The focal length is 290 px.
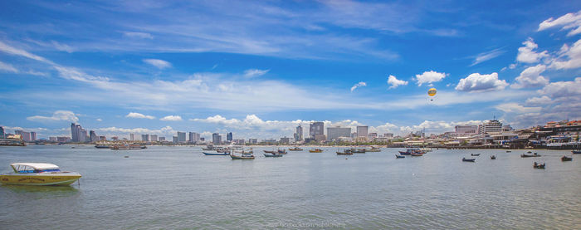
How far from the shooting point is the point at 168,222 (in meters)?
20.2

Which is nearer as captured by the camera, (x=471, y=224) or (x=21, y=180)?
(x=471, y=224)

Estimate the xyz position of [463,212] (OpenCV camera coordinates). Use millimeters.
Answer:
(13319, 7474, 22703)

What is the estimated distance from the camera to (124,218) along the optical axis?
21125 mm

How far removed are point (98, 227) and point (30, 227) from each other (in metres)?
4.36

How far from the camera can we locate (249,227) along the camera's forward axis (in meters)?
19.2

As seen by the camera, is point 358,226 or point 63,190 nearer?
point 358,226

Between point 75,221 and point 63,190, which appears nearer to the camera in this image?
point 75,221

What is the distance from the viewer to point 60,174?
33.0 meters

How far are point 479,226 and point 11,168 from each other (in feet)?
240

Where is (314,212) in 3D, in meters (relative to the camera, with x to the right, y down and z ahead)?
(1.91, 7.58, 23.03)

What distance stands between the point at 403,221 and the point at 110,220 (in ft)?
67.1

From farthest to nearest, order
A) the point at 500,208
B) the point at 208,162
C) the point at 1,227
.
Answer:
the point at 208,162 → the point at 500,208 → the point at 1,227

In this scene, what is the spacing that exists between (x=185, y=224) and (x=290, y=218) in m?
7.22

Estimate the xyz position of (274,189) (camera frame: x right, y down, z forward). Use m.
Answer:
(-1.85, 8.52, 33.66)

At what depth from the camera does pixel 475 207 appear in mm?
24250

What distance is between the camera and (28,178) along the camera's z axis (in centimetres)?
3253

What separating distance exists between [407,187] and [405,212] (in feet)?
41.7

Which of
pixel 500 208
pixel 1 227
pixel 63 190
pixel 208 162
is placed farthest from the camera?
pixel 208 162

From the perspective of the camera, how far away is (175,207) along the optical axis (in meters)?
24.3

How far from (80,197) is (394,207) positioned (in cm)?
2923

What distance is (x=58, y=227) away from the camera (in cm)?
1909

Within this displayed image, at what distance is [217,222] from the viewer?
803 inches
